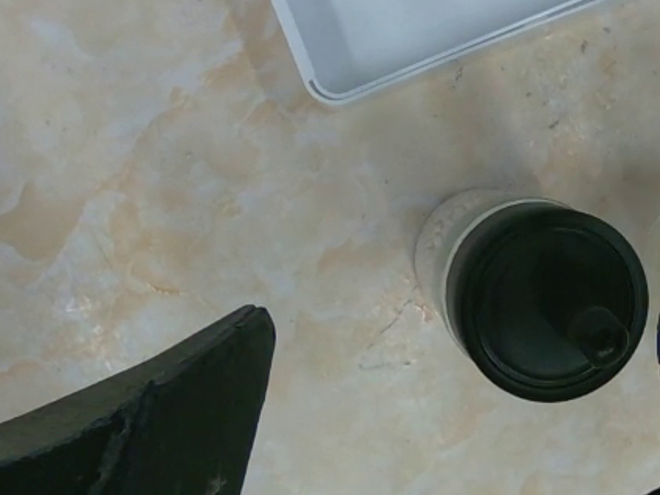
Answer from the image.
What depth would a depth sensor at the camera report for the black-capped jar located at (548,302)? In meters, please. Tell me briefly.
Around 0.199 m.
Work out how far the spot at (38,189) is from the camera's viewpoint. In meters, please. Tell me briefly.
Estimated at 0.307 m.
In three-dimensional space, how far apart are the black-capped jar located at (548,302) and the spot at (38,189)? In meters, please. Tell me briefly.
0.218 m
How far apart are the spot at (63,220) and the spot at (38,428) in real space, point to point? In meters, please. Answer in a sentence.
I get 0.234 m.
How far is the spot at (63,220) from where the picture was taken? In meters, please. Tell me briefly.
Close to 0.309 m.
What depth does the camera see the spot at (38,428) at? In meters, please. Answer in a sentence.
The depth is 0.090 m.
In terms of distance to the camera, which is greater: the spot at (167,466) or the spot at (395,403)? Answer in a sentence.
The more distant is the spot at (395,403).
